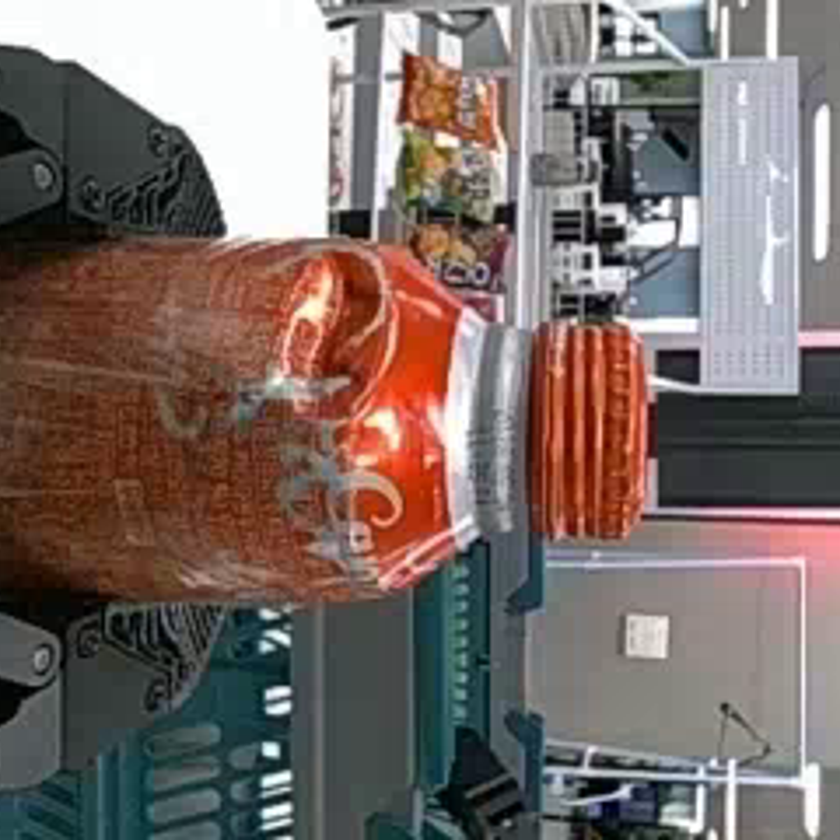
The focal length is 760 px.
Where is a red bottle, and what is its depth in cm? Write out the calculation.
Location: (166, 421)
Opposite edges: (258, 246), (258, 600)
Apparent size = 600 - 246 = 354 px
Physical size ≈ 6.4 cm
Distance from the camera = focal length * physical size / apparent size = 760 * 6.4 / 354 = 13.7 cm
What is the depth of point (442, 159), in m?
1.57
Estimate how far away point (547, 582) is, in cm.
231.5
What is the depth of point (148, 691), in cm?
14.6
